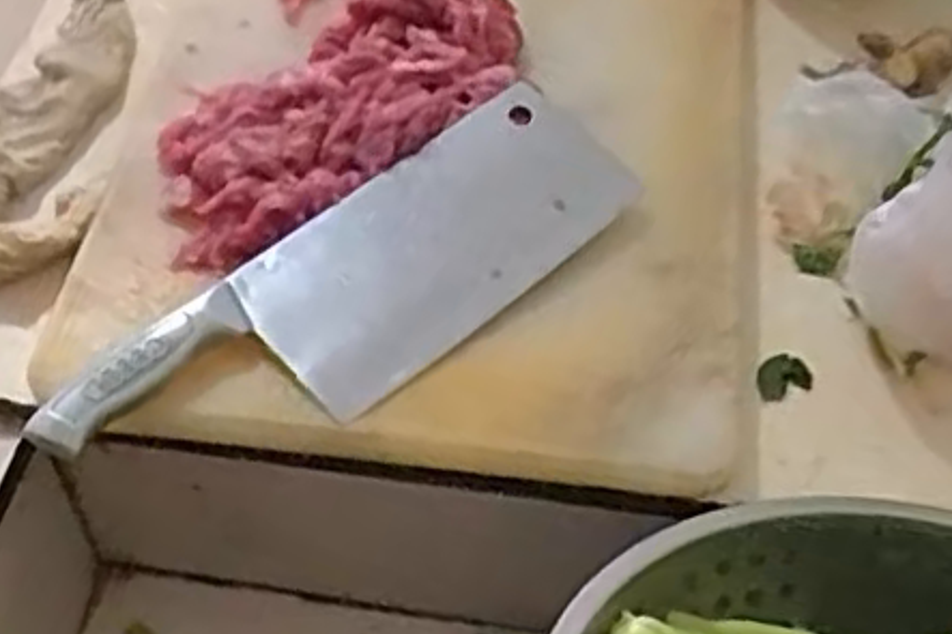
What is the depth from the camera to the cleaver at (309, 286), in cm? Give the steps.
Edge pixels: (56, 457), (575, 118)
Real size parallel to the image plane ≈ 27.3 cm
Size in pixels = √((575 - 56)² + (457 - 118)²) = 620 px
Focal length ≈ 1200 px
Depth = focal length · real size / size in pixels = 1200 · 27.3 / 620 = 52.8 cm
